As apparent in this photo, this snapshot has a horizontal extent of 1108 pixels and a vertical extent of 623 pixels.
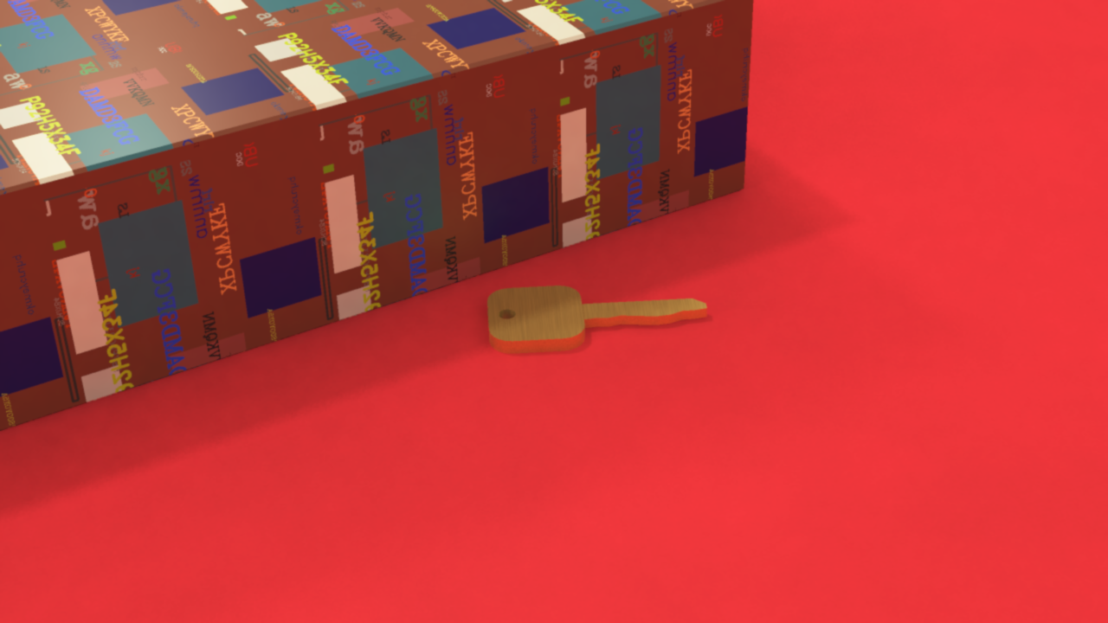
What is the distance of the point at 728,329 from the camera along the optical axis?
40.5 centimetres

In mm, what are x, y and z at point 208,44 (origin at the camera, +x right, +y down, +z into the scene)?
(-81, -63, 405)

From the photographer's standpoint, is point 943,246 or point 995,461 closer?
point 995,461

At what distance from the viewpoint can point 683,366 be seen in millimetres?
393

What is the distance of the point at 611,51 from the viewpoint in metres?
0.41

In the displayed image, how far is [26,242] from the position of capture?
35.8 cm

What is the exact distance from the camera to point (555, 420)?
1.237 ft

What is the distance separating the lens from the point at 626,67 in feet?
1.37

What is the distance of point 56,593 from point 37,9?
160mm

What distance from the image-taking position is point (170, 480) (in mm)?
362

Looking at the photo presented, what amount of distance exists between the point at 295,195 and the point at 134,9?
0.246ft

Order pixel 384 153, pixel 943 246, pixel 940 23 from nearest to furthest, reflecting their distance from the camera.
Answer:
1. pixel 384 153
2. pixel 943 246
3. pixel 940 23

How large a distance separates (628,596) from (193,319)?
0.12 meters

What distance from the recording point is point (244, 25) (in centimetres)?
41.3

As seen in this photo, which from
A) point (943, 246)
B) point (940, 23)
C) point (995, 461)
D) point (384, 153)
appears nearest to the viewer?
point (995, 461)

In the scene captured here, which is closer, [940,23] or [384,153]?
[384,153]

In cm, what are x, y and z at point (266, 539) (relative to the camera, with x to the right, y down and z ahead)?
(-5.8, 4.6, 34.6)

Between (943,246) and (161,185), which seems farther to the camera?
(943,246)

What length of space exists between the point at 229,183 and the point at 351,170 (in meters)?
0.03

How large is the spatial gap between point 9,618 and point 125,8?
163 mm

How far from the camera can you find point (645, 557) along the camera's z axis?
1.115ft

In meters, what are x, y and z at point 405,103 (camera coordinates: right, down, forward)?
(-0.034, -0.047, 0.389)

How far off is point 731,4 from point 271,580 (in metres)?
0.18
